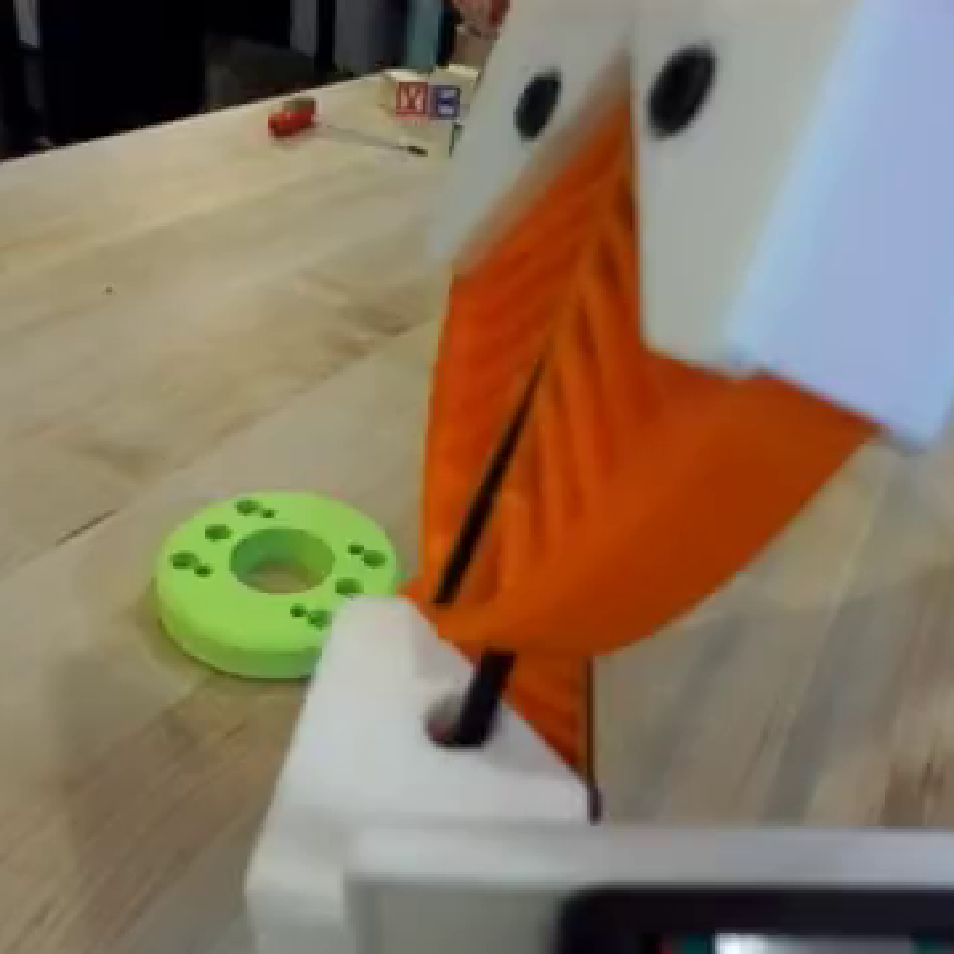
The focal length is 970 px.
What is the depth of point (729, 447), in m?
0.120
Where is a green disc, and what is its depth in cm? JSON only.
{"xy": [277, 554], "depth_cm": 38.5}
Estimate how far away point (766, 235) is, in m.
0.108
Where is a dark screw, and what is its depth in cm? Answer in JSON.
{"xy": [689, 67], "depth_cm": 12.8}
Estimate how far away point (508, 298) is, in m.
0.169
